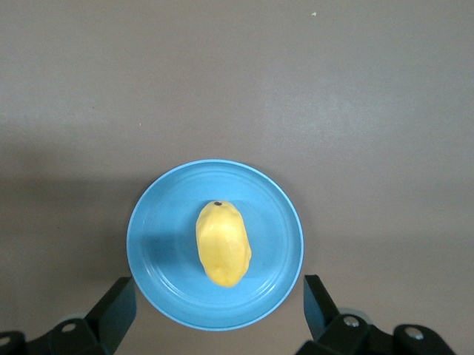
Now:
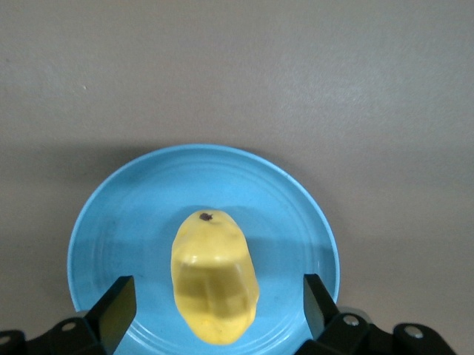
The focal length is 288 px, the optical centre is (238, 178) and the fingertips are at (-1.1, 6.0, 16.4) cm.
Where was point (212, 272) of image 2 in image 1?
[222, 234]
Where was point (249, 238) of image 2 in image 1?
[244, 220]
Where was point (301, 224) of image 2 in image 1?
[278, 212]
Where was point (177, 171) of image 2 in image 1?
[198, 178]
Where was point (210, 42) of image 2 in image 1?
[220, 96]
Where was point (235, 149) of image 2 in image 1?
[235, 162]
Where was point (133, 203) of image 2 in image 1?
[170, 199]
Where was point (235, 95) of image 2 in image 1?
[235, 128]
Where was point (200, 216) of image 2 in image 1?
[214, 203]
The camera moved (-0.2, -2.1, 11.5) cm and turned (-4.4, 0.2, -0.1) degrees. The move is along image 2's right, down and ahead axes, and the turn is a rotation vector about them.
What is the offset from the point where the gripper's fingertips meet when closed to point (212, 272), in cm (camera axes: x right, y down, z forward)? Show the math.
In image 1: (222, 234)
Lens distortion: small
Without the rotation = (222, 234) rotated by (4.4, -0.2, 0.1) degrees = (221, 211)
Shift in y = 211 - 272 = -61 px
Pixels from centre = 211 - 178 = 33 px
Depth = (focal length * move down - pixels from centre * move ahead) / shift = (288 * (-2.1) - 33 * 11.5) / (-61) = (-604.8 - 379.5) / (-61) = -984.3 / (-61) = 16.1 cm
Right of the camera = (x - centre x) * depth / focal length = (212 - 238) * 16.1 / 288 = -1.5 cm
Down from the camera = (y - centre y) * depth / focal length = (272 - 178) * 16.1 / 288 = 5.3 cm
From the fingertips = (right, down, depth) - fingertips = (-1.5, 5.3, 16.1) - (-1.1, 6.0, 16.4) = (-0.4, -0.7, -0.3) cm
Between the fingers? yes
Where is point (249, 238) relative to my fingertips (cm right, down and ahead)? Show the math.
In image 1: (244, 220)
Lens distortion: small
Without the rotation = (244, 220) rotated by (4.4, -0.2, 0.1) degrees = (243, 198)
Shift in y = 198 - 238 = -40 px
Pixels from centre = 198 - 178 = 20 px
Depth = (focal length * move down - pixels from centre * move ahead) / shift = (288 * (-2.1) - 20 * 11.5) / (-40) = (-604.8 - 230) / (-40) = -834.8 / (-40) = 20.9 cm
Right of the camera = (x - centre x) * depth / focal length = (249 - 238) * 20.9 / 288 = 0.8 cm
Down from the camera = (y - centre y) * depth / focal length = (238 - 178) * 20.9 / 288 = 4.4 cm
From the fingertips = (right, down, depth) - fingertips = (0.8, 4.4, 20.9) - (-1.1, 6.0, 16.4) = (1.9, -1.6, 4.5) cm
Between the fingers? no
